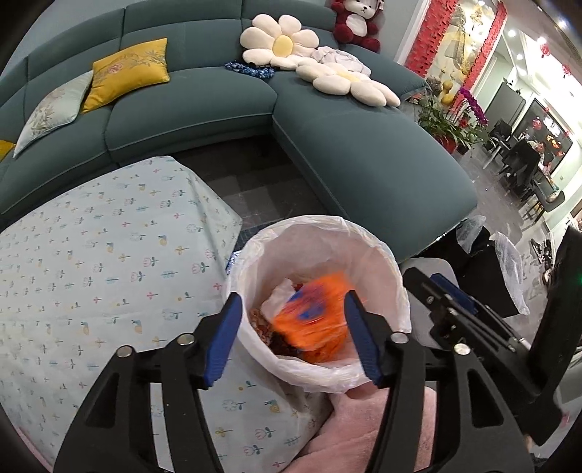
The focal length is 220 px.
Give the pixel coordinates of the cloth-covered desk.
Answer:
(91,262)

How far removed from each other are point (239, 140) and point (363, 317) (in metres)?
1.231

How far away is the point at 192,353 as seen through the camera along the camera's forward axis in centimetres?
7.0

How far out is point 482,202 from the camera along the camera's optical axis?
1757 millimetres

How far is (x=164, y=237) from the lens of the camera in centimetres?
29.9

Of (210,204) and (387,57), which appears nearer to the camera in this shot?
(210,204)

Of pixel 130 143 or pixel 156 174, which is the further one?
pixel 130 143

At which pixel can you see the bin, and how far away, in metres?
(392, 287), 0.320 metres

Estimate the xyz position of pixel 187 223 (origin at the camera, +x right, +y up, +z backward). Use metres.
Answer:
(-0.161, 0.021, -0.320)

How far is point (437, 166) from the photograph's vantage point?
26.95 inches

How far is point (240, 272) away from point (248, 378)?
13.0 centimetres

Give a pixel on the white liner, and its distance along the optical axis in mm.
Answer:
(327, 247), 388 mm

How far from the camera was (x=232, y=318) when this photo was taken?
0.330 ft

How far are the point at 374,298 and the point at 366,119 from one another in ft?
2.126

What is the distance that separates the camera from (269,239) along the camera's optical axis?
303mm

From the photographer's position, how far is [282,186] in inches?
40.51

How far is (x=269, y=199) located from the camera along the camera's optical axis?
3.185 feet

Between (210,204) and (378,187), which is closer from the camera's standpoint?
(210,204)

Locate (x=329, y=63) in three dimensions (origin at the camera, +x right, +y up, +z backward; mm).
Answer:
(209, 976, -977)

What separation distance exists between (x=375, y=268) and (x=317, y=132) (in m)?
0.491
